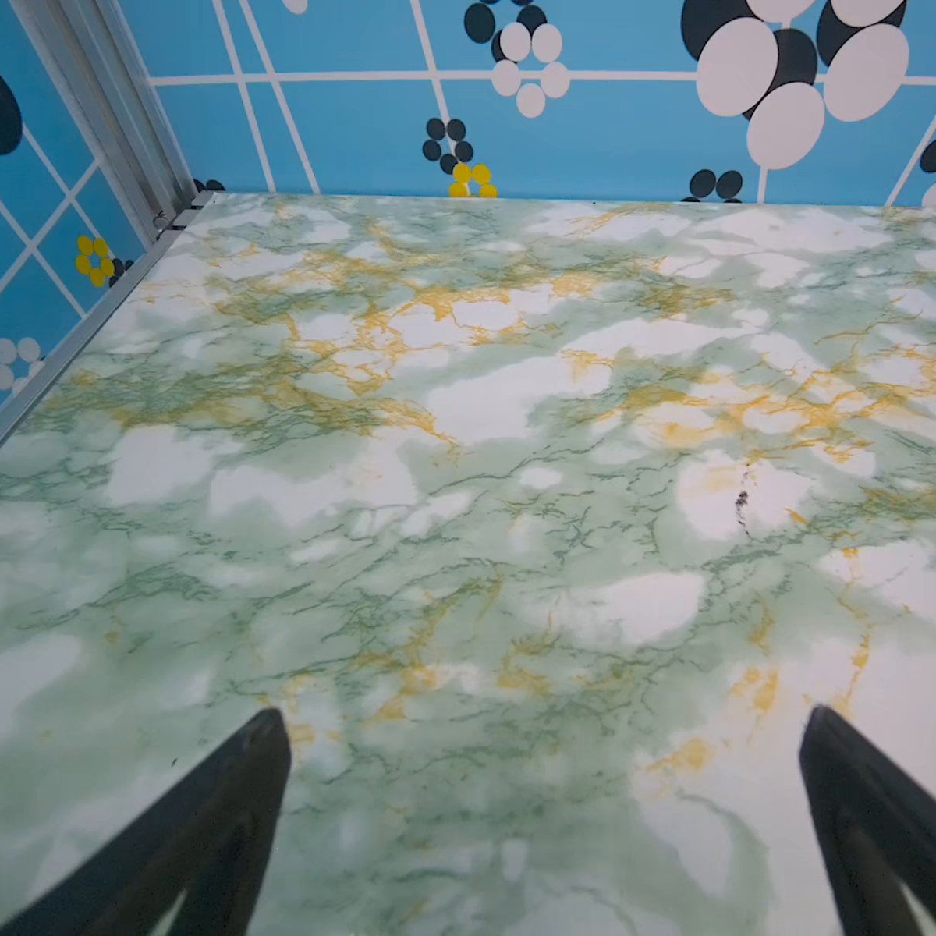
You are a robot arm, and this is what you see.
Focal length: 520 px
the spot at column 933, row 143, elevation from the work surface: 27 millimetres
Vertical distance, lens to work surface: 180 millimetres
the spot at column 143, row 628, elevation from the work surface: 0 millimetres
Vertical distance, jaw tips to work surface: 76 millimetres
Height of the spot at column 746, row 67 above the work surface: 70 millimetres
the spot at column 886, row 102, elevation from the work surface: 52 millimetres
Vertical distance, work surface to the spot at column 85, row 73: 67 millimetres
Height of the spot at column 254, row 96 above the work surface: 47 millimetres
